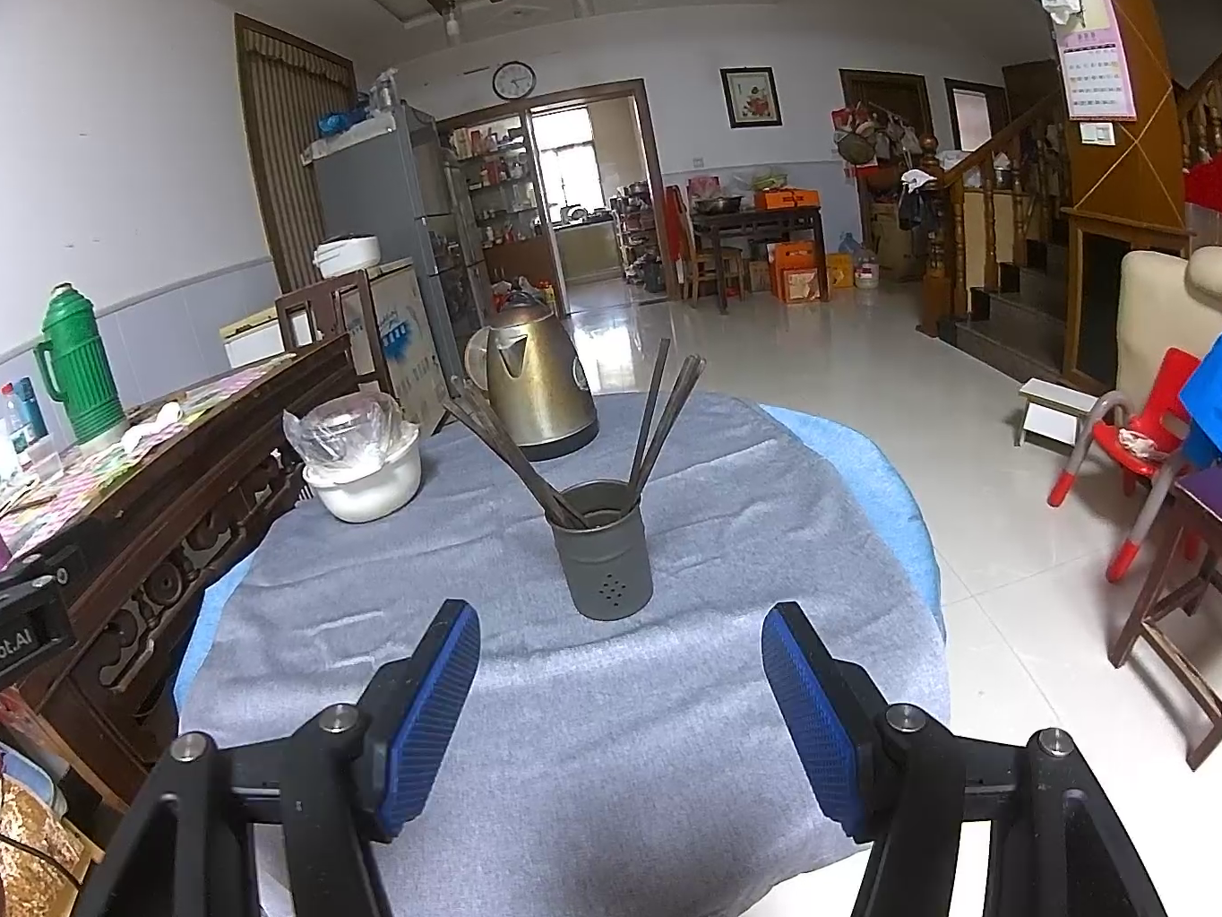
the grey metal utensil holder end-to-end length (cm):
12.1
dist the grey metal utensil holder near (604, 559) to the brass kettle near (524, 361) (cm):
37.8
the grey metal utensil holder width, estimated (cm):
7.1
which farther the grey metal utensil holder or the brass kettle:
brass kettle
